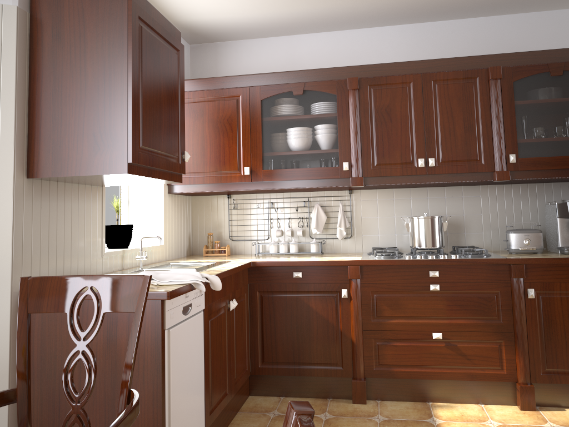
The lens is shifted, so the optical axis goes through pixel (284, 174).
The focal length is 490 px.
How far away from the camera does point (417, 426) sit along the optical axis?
8.15 feet

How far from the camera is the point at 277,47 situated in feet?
12.2

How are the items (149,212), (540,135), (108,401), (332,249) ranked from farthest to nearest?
(332,249), (149,212), (540,135), (108,401)

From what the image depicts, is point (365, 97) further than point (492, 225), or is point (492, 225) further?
point (492, 225)

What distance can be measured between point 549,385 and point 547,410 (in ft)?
0.43

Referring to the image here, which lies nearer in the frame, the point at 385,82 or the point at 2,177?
the point at 2,177

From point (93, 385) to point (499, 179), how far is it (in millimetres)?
2470

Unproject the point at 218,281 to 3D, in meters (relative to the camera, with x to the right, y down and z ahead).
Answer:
(-0.29, 0.47, 2.18)

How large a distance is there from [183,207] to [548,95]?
8.18 feet

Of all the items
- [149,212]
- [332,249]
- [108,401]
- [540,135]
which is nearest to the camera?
[108,401]

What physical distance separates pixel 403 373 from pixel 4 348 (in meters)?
2.05

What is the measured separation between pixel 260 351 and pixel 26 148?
1.79 m

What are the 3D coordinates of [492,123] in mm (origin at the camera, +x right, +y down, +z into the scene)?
(1247, -303, 2952)

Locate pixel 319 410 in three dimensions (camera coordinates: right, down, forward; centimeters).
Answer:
(20, 131, 273)

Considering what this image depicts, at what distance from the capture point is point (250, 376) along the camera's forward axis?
299 cm

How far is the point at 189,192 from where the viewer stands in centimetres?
328

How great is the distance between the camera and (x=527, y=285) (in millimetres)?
2735

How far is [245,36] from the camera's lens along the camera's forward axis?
3717 millimetres

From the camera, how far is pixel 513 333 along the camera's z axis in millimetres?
2728

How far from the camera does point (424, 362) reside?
2.80 meters

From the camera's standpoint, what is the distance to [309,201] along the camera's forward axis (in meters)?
3.55

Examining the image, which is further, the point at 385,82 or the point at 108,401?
the point at 385,82

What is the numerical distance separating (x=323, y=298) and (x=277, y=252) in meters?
0.65
